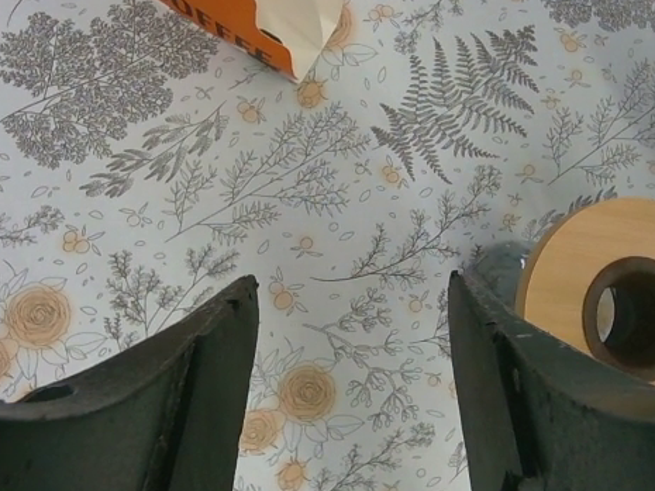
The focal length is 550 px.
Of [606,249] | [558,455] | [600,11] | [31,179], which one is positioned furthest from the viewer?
[600,11]

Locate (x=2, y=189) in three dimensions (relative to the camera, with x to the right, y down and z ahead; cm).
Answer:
(-21.2, -3.7, 36.8)

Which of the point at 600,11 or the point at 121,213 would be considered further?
the point at 600,11

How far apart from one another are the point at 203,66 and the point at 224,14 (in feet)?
0.180

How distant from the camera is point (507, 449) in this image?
0.092m

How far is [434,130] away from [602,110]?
140 mm

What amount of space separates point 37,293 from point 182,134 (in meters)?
0.140

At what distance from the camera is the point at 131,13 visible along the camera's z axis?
1.251ft

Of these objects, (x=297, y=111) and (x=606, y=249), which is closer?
(x=606, y=249)

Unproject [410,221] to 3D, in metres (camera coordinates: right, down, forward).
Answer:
(0.060, -0.017, 0.397)

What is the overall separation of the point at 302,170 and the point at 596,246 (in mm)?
204

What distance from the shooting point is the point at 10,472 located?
5.2 cm

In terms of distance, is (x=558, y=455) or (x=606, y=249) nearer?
(x=558, y=455)

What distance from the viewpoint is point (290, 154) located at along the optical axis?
39.0 cm

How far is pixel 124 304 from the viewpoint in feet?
1.225

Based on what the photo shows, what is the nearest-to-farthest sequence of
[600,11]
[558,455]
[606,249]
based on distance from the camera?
1. [558,455]
2. [606,249]
3. [600,11]

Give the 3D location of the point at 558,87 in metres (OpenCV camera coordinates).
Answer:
(0.180, -0.123, 0.414)

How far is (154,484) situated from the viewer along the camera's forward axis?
78 mm

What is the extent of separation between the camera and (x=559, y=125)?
1.355 ft

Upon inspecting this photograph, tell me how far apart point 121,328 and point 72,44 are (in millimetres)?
195

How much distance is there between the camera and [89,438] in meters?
0.060

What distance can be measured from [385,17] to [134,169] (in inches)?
8.30

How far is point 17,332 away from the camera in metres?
0.366
